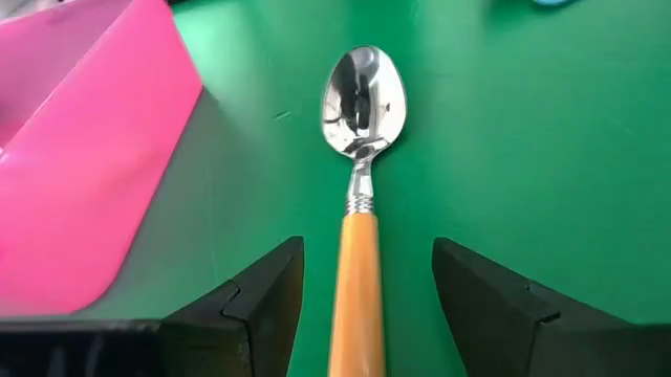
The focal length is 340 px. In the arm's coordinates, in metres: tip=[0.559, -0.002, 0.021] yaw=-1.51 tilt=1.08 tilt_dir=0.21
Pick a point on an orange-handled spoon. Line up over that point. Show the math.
Orange-handled spoon: at (360, 209)
Spot straight below the gripper: (373, 258)
Error right in the image ≈ -0.003 m
Error up in the image ≈ 0.020 m
Image right, in the arm's axes = (cos(yaw), sin(yaw)) = (cos(-1.51), sin(-1.51)) = (0.061, -0.998)
Image up, in the arm's axes = (-sin(yaw), cos(yaw)) = (0.998, 0.061)
Move = error right × image right + error up × image up = -0.003 × (0.061, -0.998) + 0.020 × (0.998, 0.061) = (0.020, 0.004) m
Target = tip + move = (0.559, -0.002) + (0.020, 0.004) = (0.579, 0.002) m
Length of the move = √(0.020² + 0.004²) = 0.02040 m
Lined up before moving (within 0.02 m)? 0.02040 ≥ 0.02, so no
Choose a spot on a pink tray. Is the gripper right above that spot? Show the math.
Pink tray: at (72, 157)
Spot straight below the gripper: (373, 258)
Error right in the image ≈ -0.115 m
Error up in the image ≈ 0.044 m
Image right, in the arm's axes = (cos(yaw), sin(yaw)) = (cos(-1.51), sin(-1.51)) = (0.061, -0.998)
Image up, in the arm's axes = (-sin(yaw), cos(yaw)) = (0.998, 0.061)
Move = error right × image right + error up × image up = -0.115 × (0.061, -0.998) + 0.044 × (0.998, 0.061) = (0.037, 0.117) m
Target = tip + move = (0.559, -0.002) + (0.037, 0.117) = (0.596, 0.115) m
Length of the move = √(0.037² + 0.117²) = 0.123 m
Lined up (within 0.02 m)? 0.123 ≥ 0.02, so no
